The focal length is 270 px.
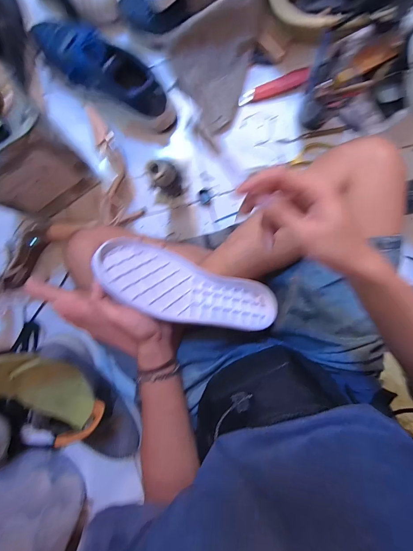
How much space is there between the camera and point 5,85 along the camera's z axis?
0.355m

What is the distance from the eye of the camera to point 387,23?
19.30 inches

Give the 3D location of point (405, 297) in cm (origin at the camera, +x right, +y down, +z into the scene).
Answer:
(19.9, 2.2, 27.1)

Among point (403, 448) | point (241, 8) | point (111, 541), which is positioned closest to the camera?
point (403, 448)

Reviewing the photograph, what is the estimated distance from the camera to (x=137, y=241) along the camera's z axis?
40.1 centimetres

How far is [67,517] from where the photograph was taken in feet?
1.722

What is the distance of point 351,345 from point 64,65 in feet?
2.355

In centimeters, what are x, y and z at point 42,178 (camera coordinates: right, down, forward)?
(-28.6, -16.8, 47.9)

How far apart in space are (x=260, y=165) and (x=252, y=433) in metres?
0.505

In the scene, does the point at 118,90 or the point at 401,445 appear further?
the point at 118,90

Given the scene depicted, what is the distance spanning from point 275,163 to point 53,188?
1.485ft

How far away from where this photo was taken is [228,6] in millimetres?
510

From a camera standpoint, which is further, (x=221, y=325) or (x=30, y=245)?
(x=30, y=245)

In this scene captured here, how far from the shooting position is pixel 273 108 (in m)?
0.573

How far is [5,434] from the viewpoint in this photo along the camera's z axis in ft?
1.773

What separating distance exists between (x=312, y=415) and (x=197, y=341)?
0.203m

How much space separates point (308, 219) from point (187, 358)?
0.989ft

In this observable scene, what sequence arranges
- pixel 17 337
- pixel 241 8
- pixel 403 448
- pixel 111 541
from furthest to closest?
pixel 17 337 → pixel 241 8 → pixel 111 541 → pixel 403 448

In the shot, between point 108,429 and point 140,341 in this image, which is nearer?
point 140,341

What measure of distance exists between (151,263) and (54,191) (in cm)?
27.6

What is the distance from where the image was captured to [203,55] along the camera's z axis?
55.6 centimetres

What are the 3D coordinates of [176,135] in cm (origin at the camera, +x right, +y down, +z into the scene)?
(-6.2, -29.4, 57.3)

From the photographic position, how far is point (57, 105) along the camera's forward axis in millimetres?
595
